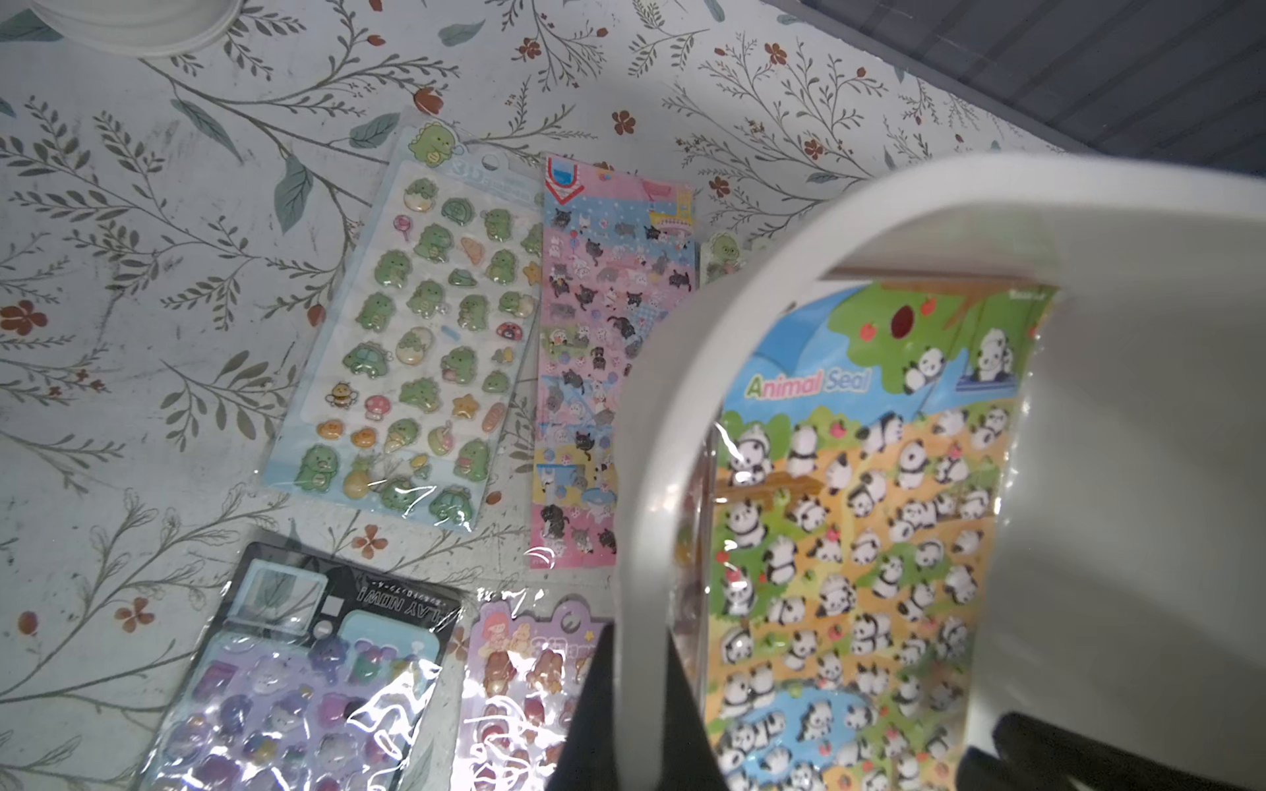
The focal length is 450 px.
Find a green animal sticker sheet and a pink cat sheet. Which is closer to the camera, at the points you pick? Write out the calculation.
Green animal sticker sheet: at (397, 410), depth ≈ 22.1 cm
Pink cat sheet: at (622, 270), depth ≈ 26.7 cm
Comparison: 22.1 < 26.7
Closer: green animal sticker sheet
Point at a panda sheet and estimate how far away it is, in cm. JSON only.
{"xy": [868, 416], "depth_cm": 11.6}
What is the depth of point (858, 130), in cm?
34.4
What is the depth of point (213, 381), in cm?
20.2
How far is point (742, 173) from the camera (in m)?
0.31
